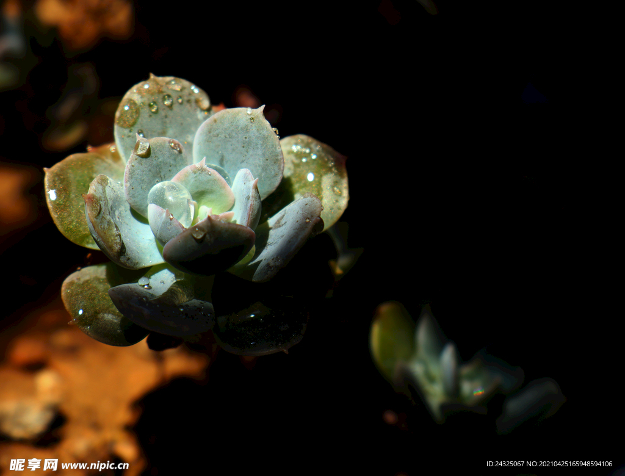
depth from camera for the fleshy leaf seen at [164, 303]
(in mm) Just the number. -> 90
For the spot at pixel [177, 160] and the spot at pixel [508, 127], whose distance to the camera is larger? -> spot at pixel [508, 127]
Please give distance of the spot at pixel [508, 127] from the fleshy leaf seen at [164, 303]. (in mm) Just the number. -> 107
Which one is more distant from the lens: the spot at pixel [493, 96] or the spot at pixel [265, 182]? -> spot at pixel [493, 96]
